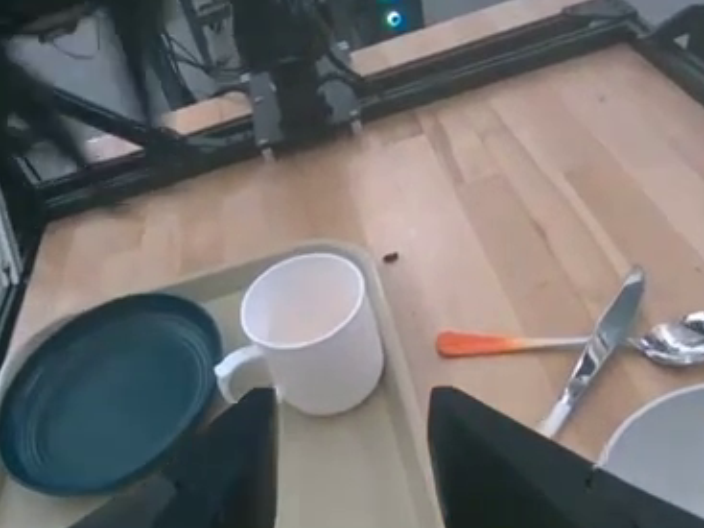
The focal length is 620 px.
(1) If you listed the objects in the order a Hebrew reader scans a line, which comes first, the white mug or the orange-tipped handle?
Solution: The orange-tipped handle
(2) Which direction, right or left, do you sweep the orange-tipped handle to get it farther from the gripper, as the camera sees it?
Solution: Right
